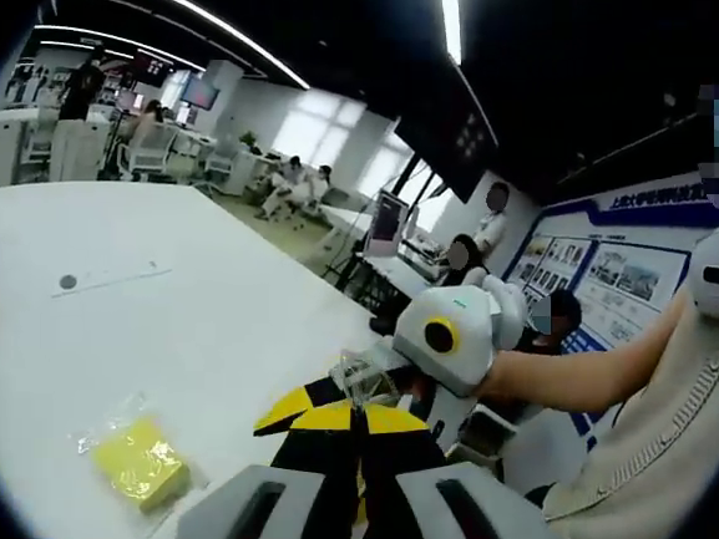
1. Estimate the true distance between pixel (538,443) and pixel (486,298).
About 1.895 m
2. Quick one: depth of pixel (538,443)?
About 1.178 m
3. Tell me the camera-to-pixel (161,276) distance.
About 0.432 m
